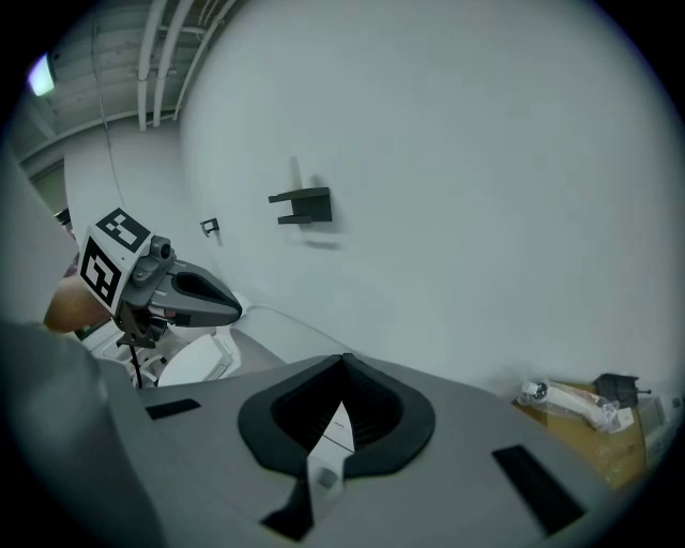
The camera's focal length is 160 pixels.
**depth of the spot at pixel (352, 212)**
Somewhere near 41.0 cm.

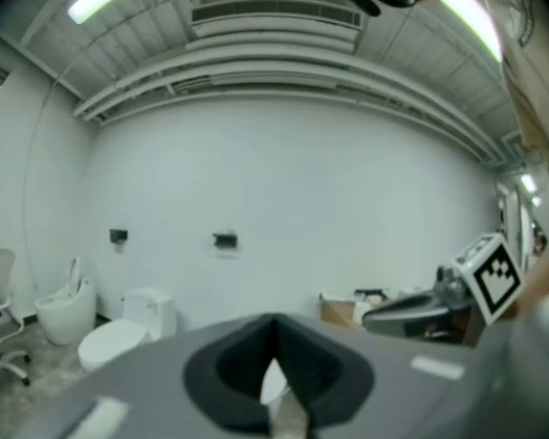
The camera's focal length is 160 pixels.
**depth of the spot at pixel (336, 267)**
Somewhere near 116.8 cm.

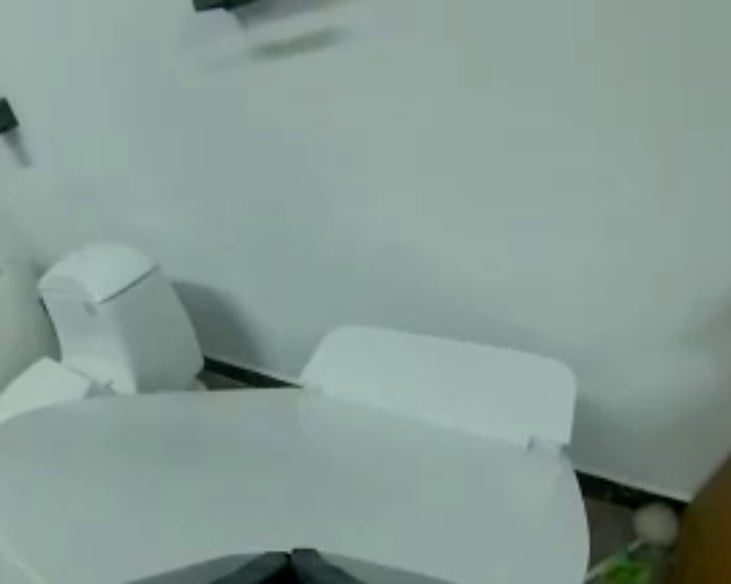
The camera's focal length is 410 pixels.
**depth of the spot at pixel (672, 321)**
Somewhere near 56.6 cm.

